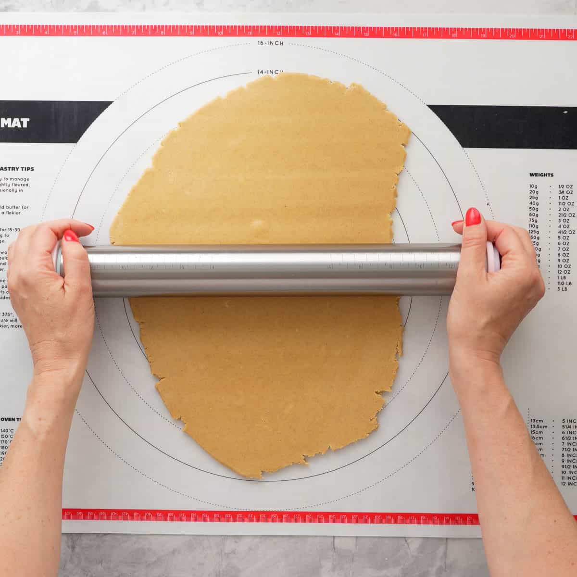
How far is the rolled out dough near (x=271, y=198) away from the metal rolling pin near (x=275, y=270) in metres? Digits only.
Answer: 0.077
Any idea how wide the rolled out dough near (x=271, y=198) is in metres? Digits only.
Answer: 0.256
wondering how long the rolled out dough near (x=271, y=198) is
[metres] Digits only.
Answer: 0.359
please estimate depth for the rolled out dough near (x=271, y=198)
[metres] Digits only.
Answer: 0.586
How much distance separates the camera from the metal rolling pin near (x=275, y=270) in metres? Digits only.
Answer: 0.545
